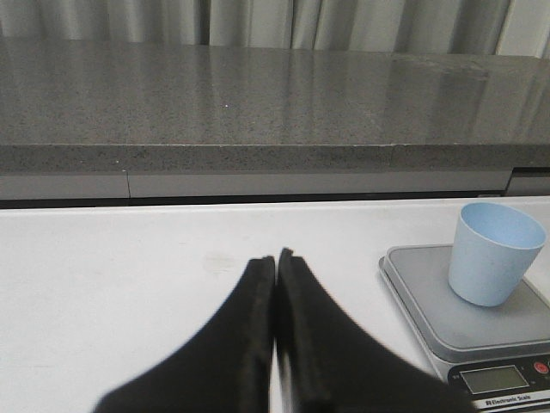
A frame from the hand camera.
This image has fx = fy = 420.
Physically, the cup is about ten centimetres in length.
